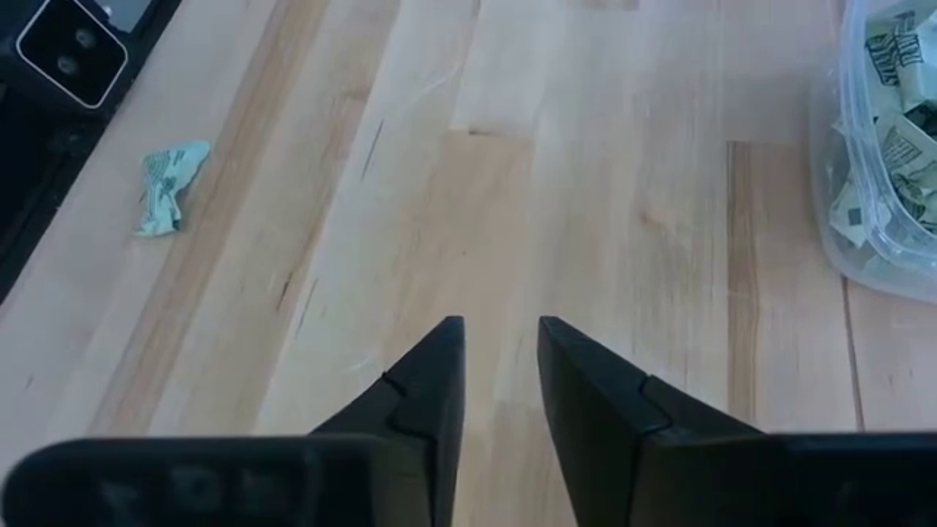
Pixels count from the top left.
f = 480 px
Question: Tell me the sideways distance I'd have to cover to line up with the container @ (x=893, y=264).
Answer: I'd say 13.3 cm to the right.

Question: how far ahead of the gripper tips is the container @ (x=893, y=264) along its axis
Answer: Roughly 5.4 cm.

